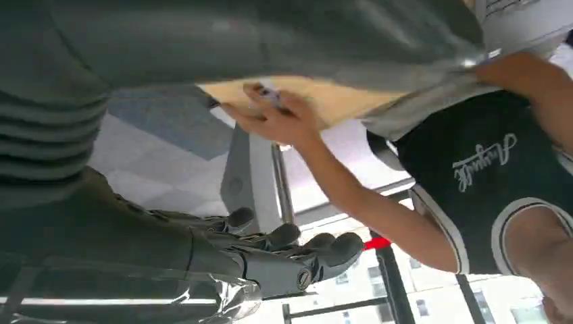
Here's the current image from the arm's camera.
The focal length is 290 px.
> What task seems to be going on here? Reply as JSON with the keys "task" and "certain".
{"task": "a person is handling a small object near a robot hand", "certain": false}
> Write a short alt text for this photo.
Robot hand near a person reaching out
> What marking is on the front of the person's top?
It has pale, script-style lettering that appears upside down.
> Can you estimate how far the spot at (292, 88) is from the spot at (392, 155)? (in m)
approx. 0.580 m
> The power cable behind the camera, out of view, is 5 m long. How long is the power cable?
5 m
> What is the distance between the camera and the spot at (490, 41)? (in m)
approx. 0.461 m
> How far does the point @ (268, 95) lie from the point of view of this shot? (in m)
approx. 0.495 m
